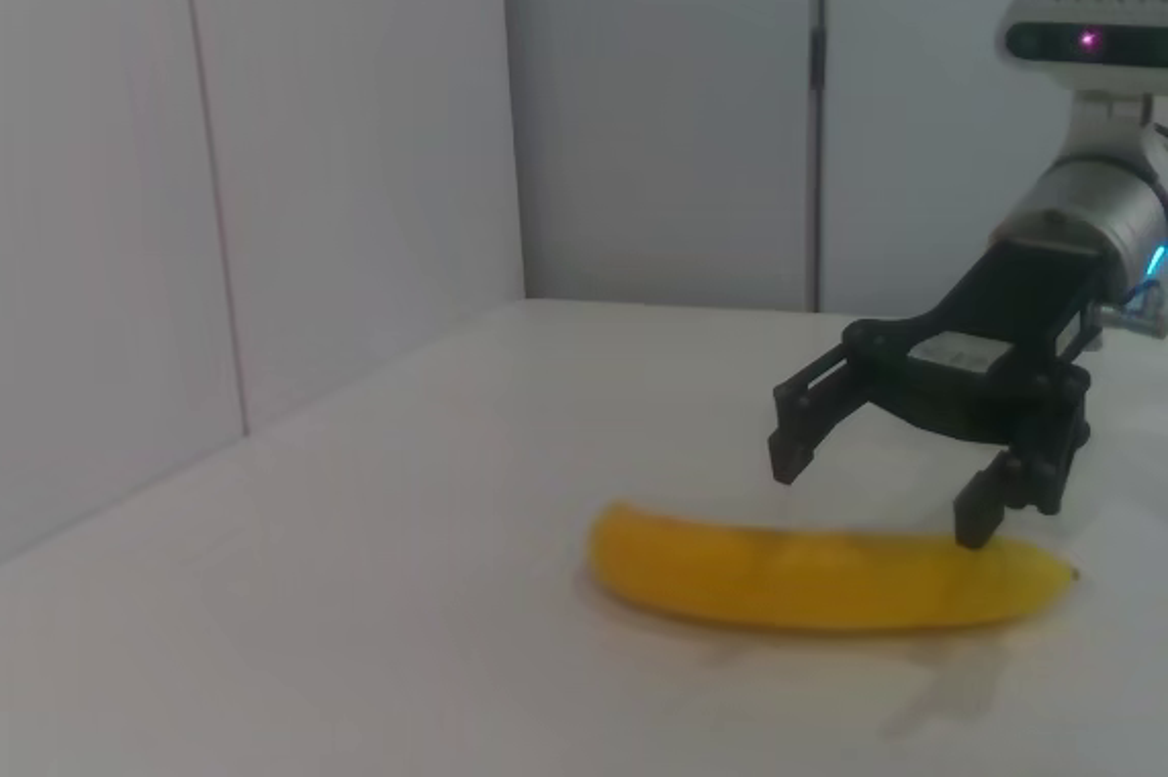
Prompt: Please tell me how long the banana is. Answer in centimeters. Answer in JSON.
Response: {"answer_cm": 18.1}

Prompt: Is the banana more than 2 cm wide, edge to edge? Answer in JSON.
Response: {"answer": true}

